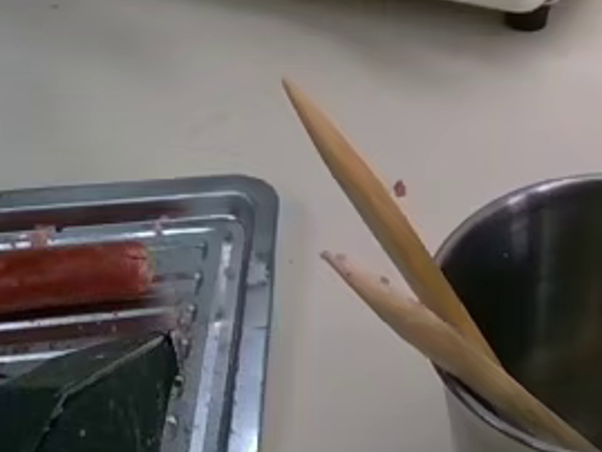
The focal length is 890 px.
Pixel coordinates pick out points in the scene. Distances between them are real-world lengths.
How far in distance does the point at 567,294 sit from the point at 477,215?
28mm

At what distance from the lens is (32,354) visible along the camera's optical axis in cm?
25.2

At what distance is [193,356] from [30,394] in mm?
168

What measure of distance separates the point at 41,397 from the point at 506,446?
2.89 inches

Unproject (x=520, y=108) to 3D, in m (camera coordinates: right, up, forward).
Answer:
(0.082, 0.044, 0.326)

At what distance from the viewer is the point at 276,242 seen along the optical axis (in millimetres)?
275

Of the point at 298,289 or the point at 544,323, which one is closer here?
the point at 544,323

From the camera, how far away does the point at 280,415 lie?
0.228 metres

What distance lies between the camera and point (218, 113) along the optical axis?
0.351m

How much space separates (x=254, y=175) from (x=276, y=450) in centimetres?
12.1

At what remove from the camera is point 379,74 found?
14.08 inches

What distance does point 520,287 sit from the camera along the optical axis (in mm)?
158

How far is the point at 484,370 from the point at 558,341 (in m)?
0.045

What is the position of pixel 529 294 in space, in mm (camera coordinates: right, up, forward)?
(42, -12, 159)

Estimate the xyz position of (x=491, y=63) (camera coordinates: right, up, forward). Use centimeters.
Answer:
(7.6, 6.5, 35.1)

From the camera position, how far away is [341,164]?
0.140 metres

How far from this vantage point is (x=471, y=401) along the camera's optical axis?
5.15 inches

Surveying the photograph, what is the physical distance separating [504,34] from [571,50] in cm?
3.0

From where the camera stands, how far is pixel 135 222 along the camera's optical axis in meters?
0.292
